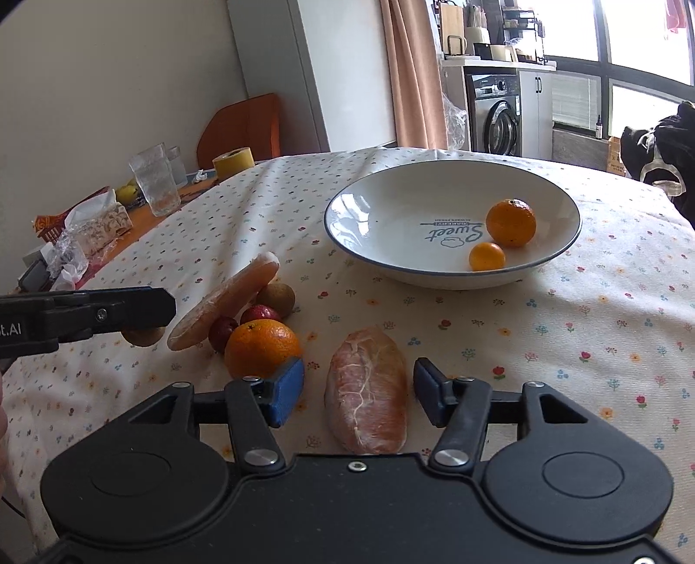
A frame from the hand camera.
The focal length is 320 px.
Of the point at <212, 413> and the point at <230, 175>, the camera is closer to the point at <212, 413>.
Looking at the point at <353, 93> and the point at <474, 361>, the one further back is the point at <353, 93>.
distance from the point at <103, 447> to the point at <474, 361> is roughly 16.7 centimetres
